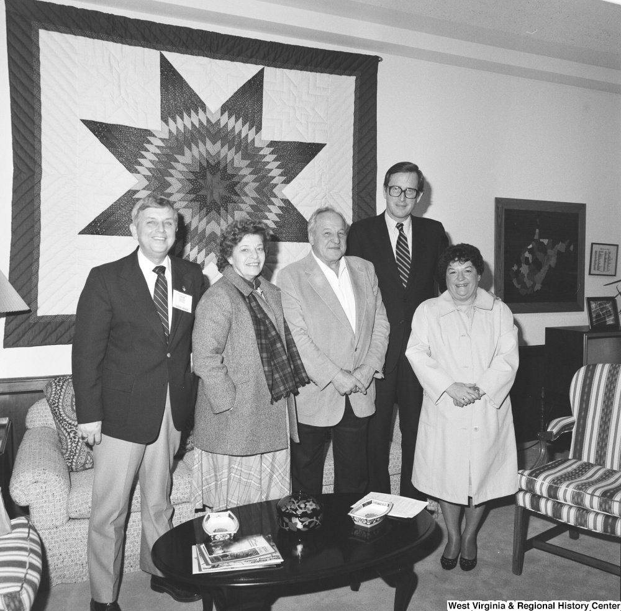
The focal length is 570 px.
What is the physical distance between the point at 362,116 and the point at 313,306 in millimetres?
1671

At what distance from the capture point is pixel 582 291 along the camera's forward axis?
456cm

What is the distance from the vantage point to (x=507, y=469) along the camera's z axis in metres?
2.57

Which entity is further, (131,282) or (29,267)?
(29,267)

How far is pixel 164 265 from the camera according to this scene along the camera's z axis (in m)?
2.27

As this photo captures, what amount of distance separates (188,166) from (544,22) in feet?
7.77

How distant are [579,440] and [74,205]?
2839 mm

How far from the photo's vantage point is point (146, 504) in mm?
2252

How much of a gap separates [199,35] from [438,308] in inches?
80.0

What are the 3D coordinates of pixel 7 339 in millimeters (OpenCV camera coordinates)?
(-1550, 175, 2918)

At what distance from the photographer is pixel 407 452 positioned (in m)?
2.92

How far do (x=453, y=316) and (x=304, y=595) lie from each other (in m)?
1.35

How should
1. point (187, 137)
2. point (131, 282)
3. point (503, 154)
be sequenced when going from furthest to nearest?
point (503, 154), point (187, 137), point (131, 282)

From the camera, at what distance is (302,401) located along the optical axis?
2514mm

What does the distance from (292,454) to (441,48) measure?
2804 mm

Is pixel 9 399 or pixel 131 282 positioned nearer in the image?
pixel 131 282

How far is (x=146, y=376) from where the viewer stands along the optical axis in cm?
214

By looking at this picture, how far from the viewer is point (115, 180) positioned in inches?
121

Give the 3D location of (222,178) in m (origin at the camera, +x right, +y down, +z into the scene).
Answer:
(-0.51, -0.73, 3.30)

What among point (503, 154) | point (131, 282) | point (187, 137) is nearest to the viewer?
point (131, 282)

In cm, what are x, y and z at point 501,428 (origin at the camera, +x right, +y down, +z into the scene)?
(85, 55, 254)

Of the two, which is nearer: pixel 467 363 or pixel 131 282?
pixel 131 282

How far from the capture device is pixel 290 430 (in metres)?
2.44
